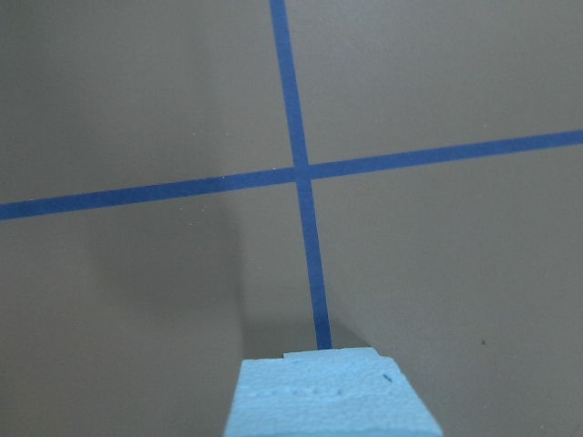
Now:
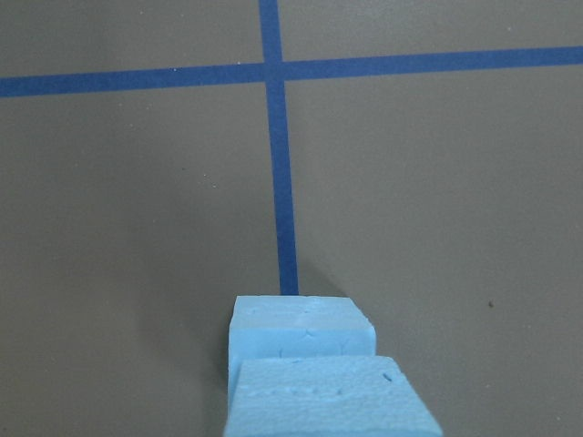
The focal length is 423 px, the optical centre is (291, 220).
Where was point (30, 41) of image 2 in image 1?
[104, 162]
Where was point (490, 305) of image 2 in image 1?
[482, 343]
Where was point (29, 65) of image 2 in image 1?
[105, 181]
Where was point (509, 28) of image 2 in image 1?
[484, 125]
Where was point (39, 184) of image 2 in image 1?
[119, 277]
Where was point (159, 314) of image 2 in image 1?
[222, 373]
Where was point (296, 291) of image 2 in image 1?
[330, 346]
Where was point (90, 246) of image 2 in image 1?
[163, 323]
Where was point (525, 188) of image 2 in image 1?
[504, 250]
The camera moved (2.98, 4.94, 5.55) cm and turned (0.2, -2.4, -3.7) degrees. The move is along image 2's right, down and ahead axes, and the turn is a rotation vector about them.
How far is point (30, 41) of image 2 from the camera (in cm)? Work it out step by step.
Same point in image 1: (104, 162)
Lens distortion: small
With the camera's turn undone = (104, 162) rotated by (-0.2, 2.4, 3.7) degrees = (129, 153)
Disparity in y = 153 − 41 = 112 px
Pixels from centre = 153 − 220 = -67 px
Depth = (focal length × move down − pixels from centre × move ahead) / disparity = (423 × 4.94 − (-67) × 5.55) / 112 = (2089.62 − (-371.85)) / 112 = 2461.47 / 112 = 22.0 cm
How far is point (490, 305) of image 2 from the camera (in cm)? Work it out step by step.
Same point in image 1: (482, 343)
Lens distortion: small
With the camera's turn undone = (482, 343) rotated by (-0.2, 2.4, 3.7) degrees = (495, 360)
Disparity in y = 360 − 305 = 55 px
Pixels from centre = 360 − 220 = 140 px
Depth = (focal length × move down − pixels from centre × move ahead) / disparity = (423 × 4.94 − 140 × 5.55) / 55 = (2089.62 − 777) / 55 = 1312.62 / 55 = 23.9 cm
